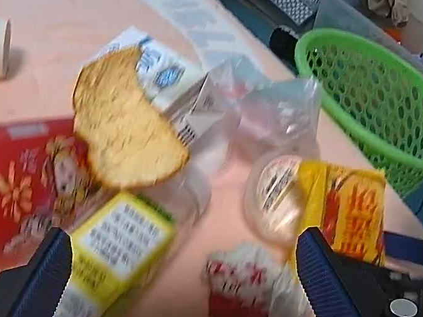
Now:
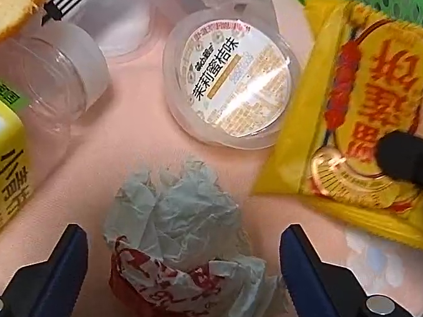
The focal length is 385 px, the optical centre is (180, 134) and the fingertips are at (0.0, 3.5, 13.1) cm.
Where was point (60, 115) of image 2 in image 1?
[184, 222]
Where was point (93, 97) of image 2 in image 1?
[202, 210]
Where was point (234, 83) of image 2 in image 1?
[290, 201]
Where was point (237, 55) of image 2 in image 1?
[292, 181]
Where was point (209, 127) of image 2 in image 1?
[273, 230]
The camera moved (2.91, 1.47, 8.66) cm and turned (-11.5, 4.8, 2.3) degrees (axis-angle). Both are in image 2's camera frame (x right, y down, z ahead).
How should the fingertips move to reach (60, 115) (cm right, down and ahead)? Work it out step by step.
Same point in image 1: (184, 222)
Lens distortion: small
Corrected for the turn = (184, 222) rotated by (11.5, -4.8, -2.3) degrees = (154, 144)
Disparity in x = 154 − 60 = 94 px
Pixels from centre = 154 − 180 = -26 px
Depth = (focal length × move right − pixels from centre × move ahead) / disparity = (385 × 2.91 − (-26) × 8.66) / 94 = (1120.35 − (-225.16)) / 94 = 1345.51 / 94 = 14.3 cm
Right of the camera = (x − centre x) × depth / focal length = (60 − 180) × 14.3 / 385 = -4.5 cm
Down from the camera = (y − centre y) × depth / focal length = (115 − 134) × 14.3 / 385 = -0.7 cm
Offset = (right, down, depth) − fingertips = (-4.5, -0.7, 14.3) − (0.0, 3.5, 13.1) = (-4.5, -4.2, 1.2) cm
Between the fingers? no
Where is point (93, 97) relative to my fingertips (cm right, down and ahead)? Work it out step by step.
Same point in image 1: (202, 210)
Lens distortion: small
Corrected for the turn = (202, 210) rotated by (11.5, -4.8, -2.3) degrees = (171, 131)
Disparity in x = 171 − 93 = 78 px
Pixels from centre = 171 − 180 = -9 px
Depth = (focal length × move right − pixels from centre × move ahead) / disparity = (385 × 2.91 − (-9) × 8.66) / 78 = (1120.35 − (-77.94)) / 78 = 1198.29 / 78 = 15.4 cm
Right of the camera = (x − centre x) × depth / focal length = (93 − 180) × 15.4 / 385 = -3.5 cm
Down from the camera = (y − centre y) × depth / focal length = (97 − 134) × 15.4 / 385 = -1.5 cm
Offset = (right, down, depth) − fingertips = (-3.5, -1.5, 15.4) − (0.0, 3.5, 13.1) = (-3.5, -5.0, 2.3) cm
Between the fingers? no
